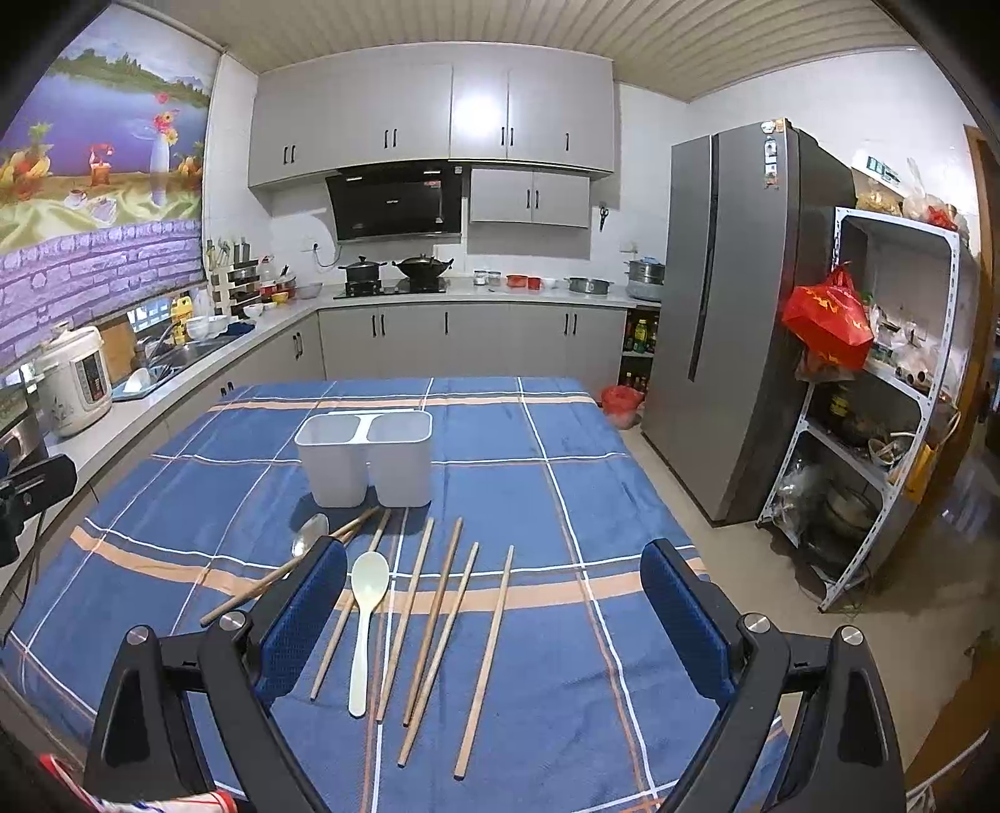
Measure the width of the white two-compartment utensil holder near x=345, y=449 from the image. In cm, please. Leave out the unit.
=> 10.4
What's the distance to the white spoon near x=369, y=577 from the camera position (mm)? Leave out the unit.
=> 327
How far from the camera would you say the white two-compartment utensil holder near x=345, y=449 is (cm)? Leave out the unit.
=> 38.6
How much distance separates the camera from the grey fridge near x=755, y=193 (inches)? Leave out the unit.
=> 39.6
